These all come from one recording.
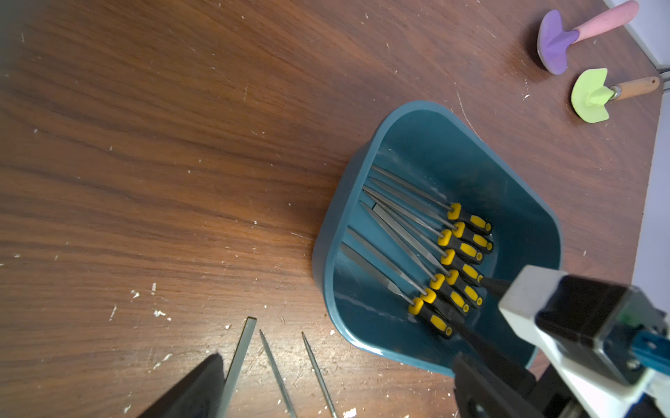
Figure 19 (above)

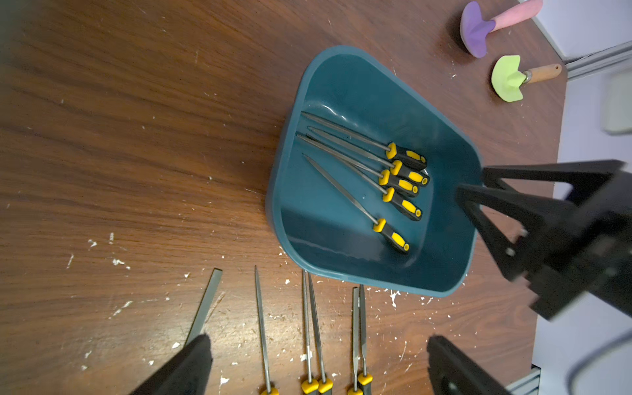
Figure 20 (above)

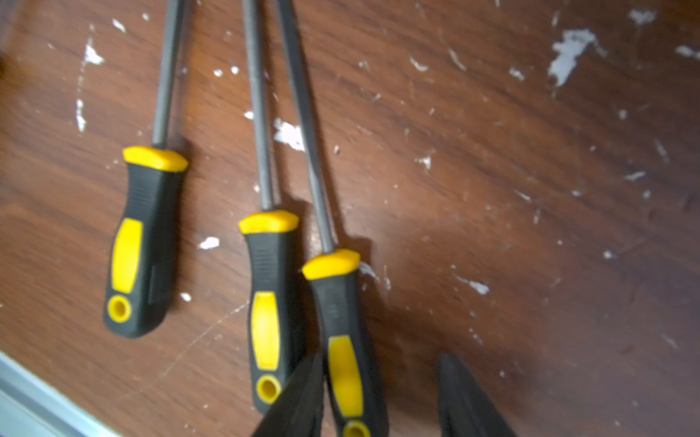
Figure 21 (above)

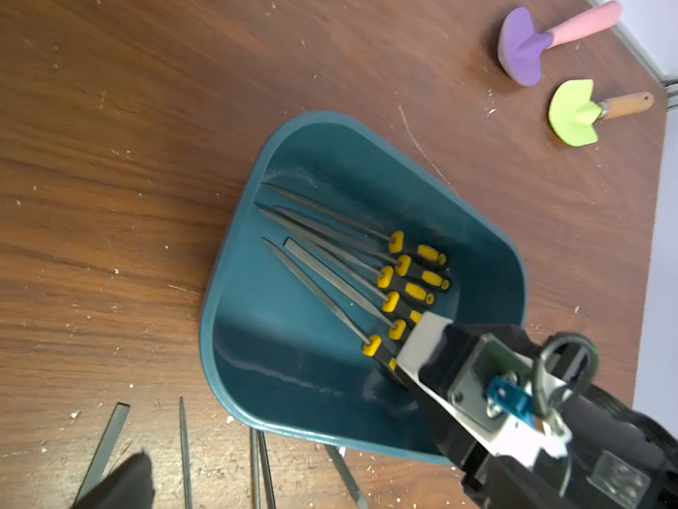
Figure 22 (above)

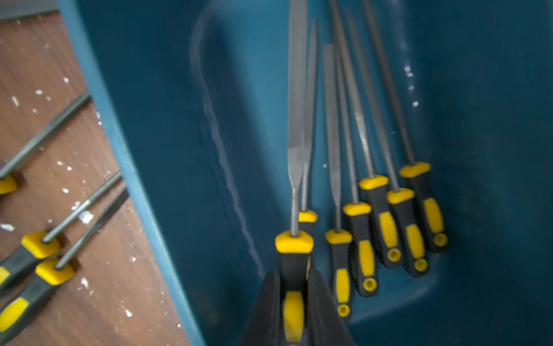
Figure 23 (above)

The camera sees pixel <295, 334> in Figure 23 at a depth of 72 millimetres.
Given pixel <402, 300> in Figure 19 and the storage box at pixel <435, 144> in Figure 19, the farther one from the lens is pixel <402, 300> in Figure 19.
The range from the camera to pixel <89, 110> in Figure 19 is 143 millimetres.
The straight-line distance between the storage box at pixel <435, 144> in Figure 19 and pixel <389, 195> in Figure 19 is 59 millimetres.
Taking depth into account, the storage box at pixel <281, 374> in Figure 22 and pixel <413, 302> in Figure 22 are 128 millimetres apart.
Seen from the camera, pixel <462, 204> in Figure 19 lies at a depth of 261 millimetres.
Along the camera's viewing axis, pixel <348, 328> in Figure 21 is 92 millimetres out.
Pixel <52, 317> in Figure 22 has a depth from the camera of 175 millimetres.
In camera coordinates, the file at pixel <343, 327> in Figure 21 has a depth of 92 millimetres.
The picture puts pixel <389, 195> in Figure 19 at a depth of 232 millimetres.
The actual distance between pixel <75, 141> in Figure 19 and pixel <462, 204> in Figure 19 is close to 322 millimetres.
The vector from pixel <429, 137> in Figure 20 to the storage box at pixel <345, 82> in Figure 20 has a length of 127 millimetres.
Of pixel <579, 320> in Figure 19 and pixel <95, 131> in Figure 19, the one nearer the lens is pixel <579, 320> in Figure 19.
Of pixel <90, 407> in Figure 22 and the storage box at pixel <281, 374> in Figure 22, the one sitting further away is the storage box at pixel <281, 374> in Figure 22.
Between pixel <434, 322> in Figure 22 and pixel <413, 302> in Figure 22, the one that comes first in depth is pixel <434, 322> in Figure 22.
